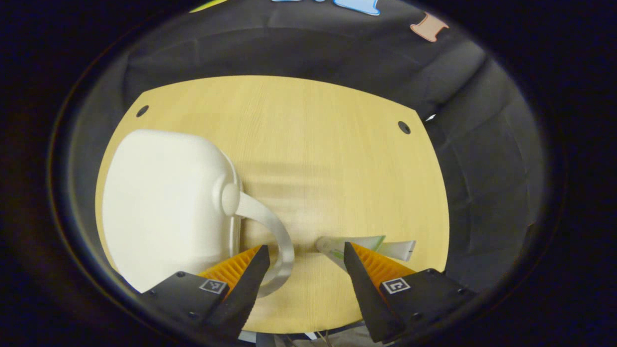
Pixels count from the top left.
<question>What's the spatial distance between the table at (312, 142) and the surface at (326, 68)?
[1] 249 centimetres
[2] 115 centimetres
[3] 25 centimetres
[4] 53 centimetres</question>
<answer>4</answer>
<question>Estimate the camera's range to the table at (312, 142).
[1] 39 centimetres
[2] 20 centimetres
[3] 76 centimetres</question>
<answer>1</answer>
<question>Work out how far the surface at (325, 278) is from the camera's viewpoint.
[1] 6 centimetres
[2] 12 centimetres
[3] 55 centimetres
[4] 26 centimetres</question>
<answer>4</answer>
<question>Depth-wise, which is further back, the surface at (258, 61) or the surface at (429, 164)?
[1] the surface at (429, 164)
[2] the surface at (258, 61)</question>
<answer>2</answer>
